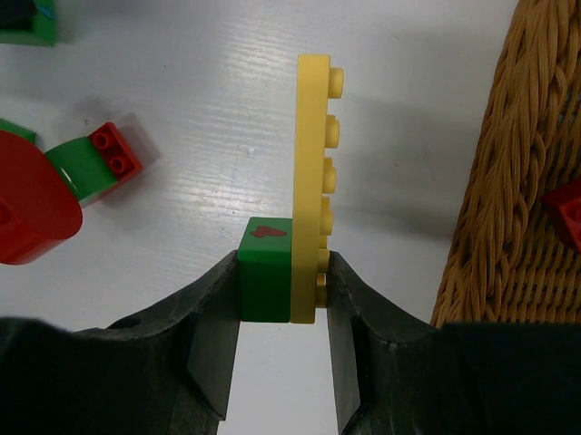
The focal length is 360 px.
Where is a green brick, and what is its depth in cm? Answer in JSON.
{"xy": [267, 240], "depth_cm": 13.6}
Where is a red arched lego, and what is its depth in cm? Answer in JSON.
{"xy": [41, 215], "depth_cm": 17.4}
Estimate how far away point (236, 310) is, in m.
0.126
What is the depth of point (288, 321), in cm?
13.6
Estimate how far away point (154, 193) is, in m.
0.232
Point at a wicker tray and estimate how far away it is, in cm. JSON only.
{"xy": [493, 248], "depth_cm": 15.4}
